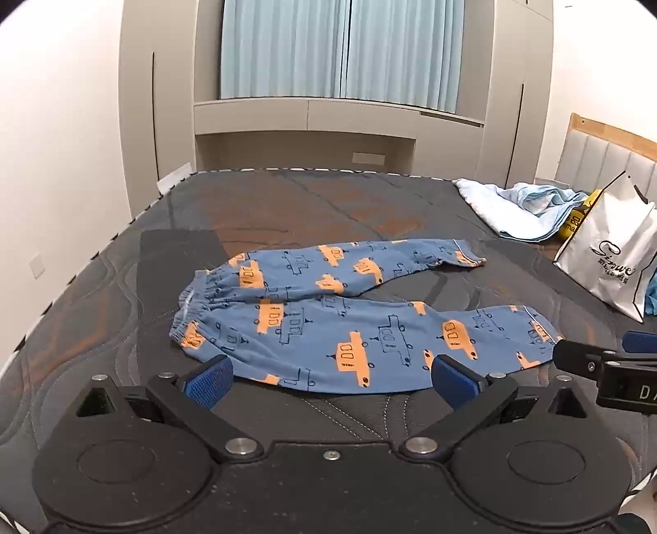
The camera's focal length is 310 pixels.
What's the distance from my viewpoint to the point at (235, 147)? 2.01 m.
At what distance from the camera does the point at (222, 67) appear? 1.70 m.
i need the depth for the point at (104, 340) 0.39 m.
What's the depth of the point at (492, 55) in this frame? 1.38 m.
